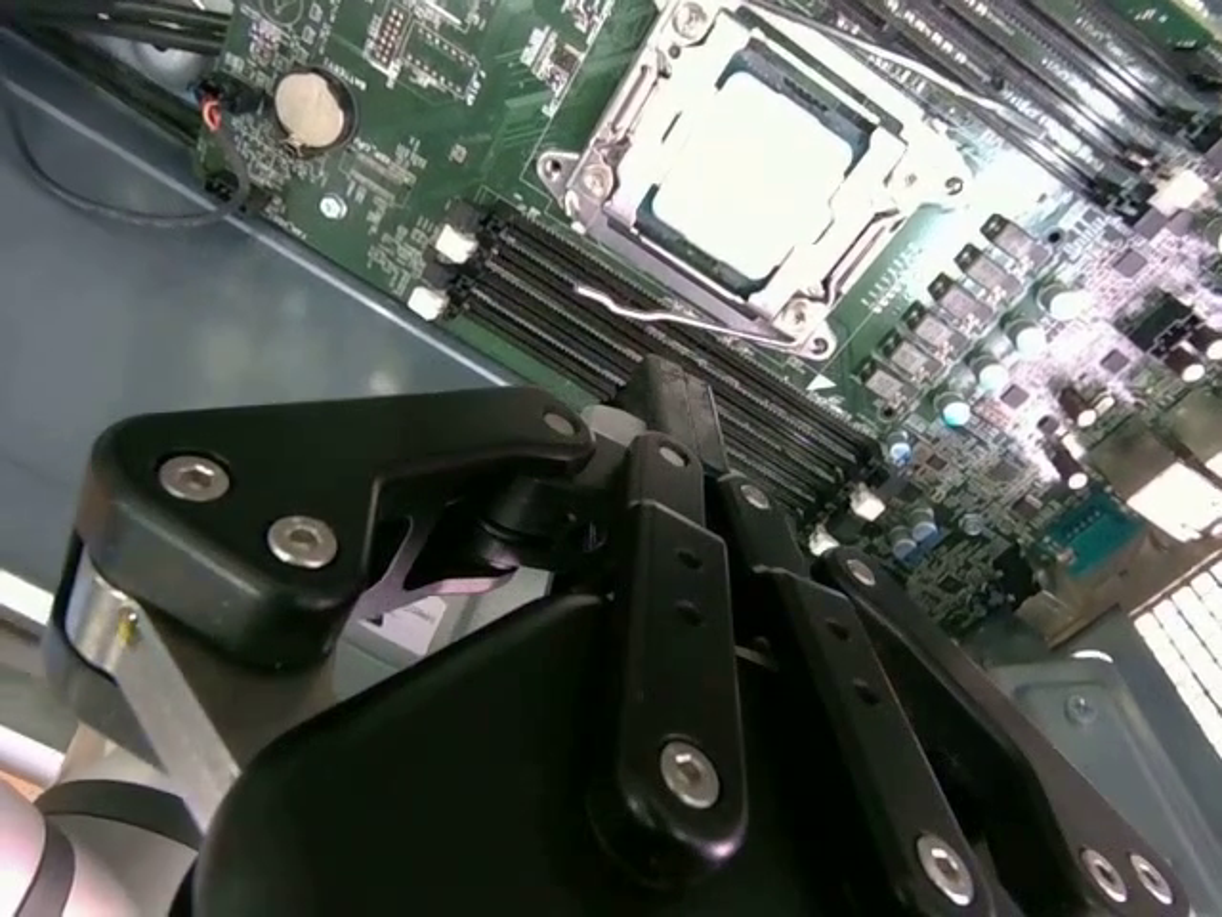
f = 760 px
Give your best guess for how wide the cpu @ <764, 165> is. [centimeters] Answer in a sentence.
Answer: A gripper closing on the cpu @ <764, 165> needs an opening of about 4.5 cm.
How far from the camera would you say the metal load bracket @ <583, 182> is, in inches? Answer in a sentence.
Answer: The distance from the camera to the metal load bracket @ <583, 182> is 8.3 in.
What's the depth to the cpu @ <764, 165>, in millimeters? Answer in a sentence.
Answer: Along the camera's viewing axis, the cpu @ <764, 165> is 200 mm out.
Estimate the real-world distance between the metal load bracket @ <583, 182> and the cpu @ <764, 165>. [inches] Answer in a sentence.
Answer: Measured point to point, the metal load bracket @ <583, 182> and the cpu @ <764, 165> are 2.0 in apart.
